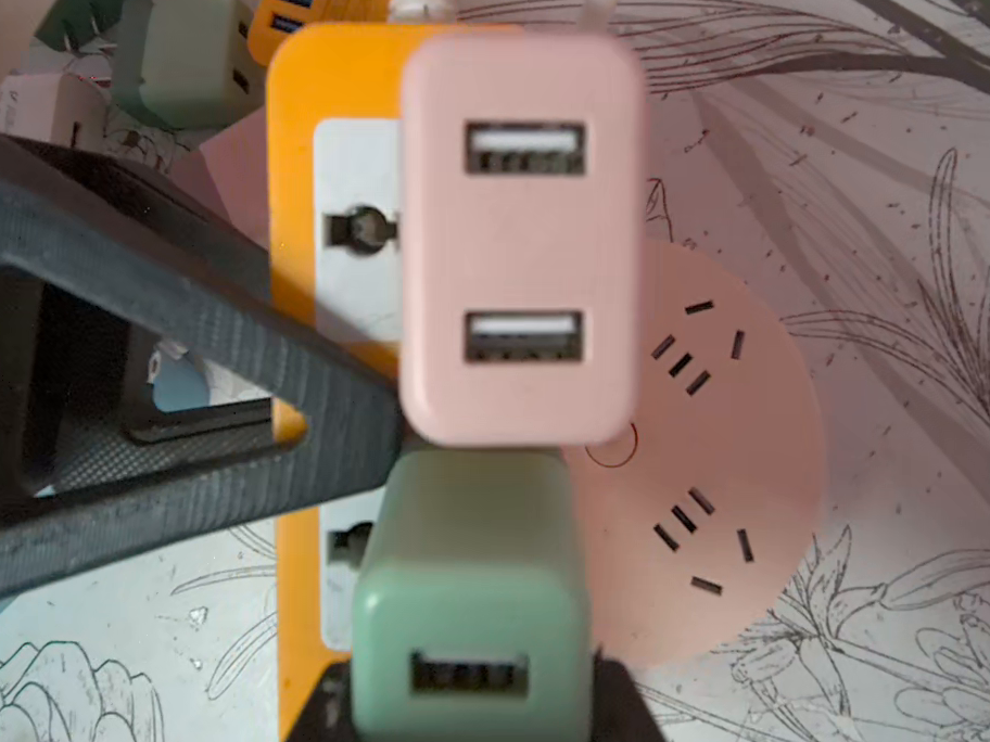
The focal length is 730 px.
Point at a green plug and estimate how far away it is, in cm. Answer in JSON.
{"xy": [471, 603], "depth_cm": 7.7}
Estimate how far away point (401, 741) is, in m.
0.079
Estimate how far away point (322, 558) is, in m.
0.117
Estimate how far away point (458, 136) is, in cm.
7.3
